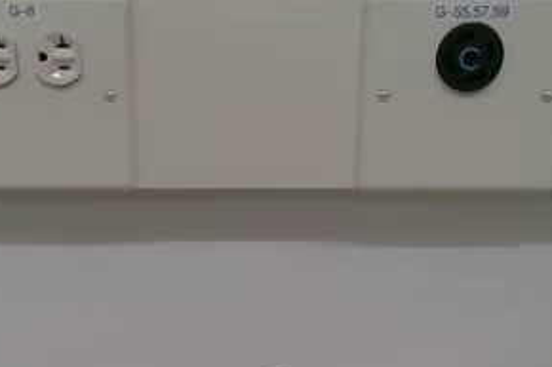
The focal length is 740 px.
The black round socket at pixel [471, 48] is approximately 1.4in in width.
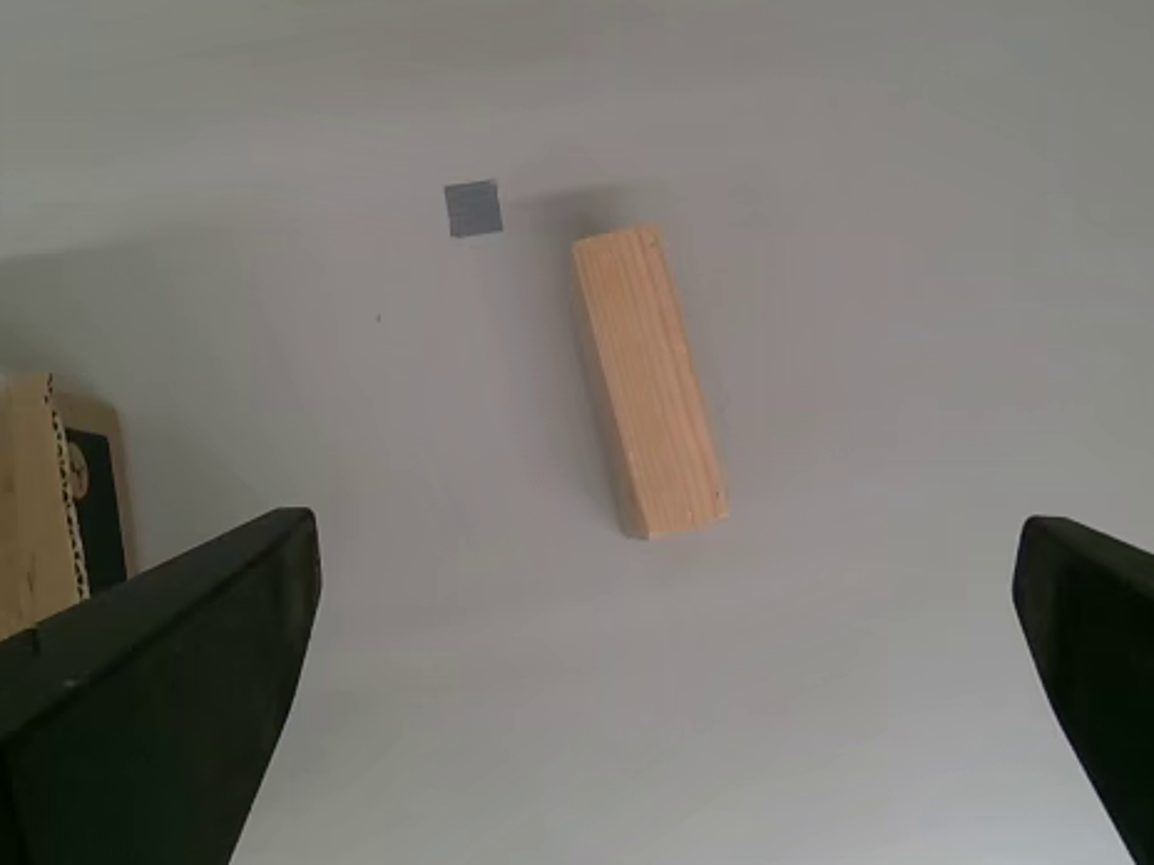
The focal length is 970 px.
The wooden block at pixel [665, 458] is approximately 1.4in in width.
